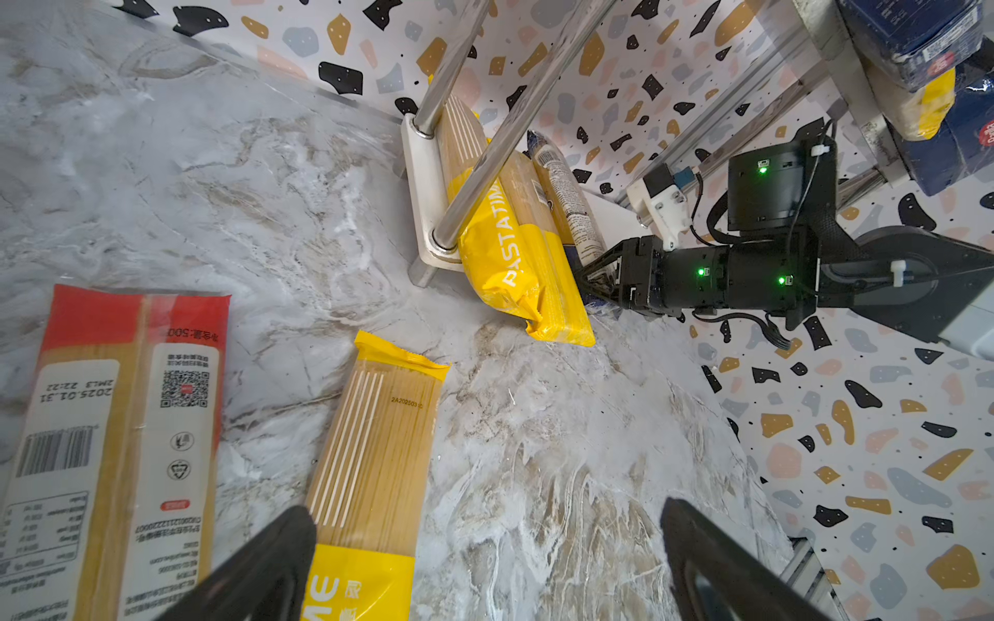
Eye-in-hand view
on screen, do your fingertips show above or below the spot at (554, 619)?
above
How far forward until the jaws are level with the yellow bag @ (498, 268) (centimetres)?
23.3
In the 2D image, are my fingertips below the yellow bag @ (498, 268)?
yes
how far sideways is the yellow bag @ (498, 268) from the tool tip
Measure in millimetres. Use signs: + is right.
10
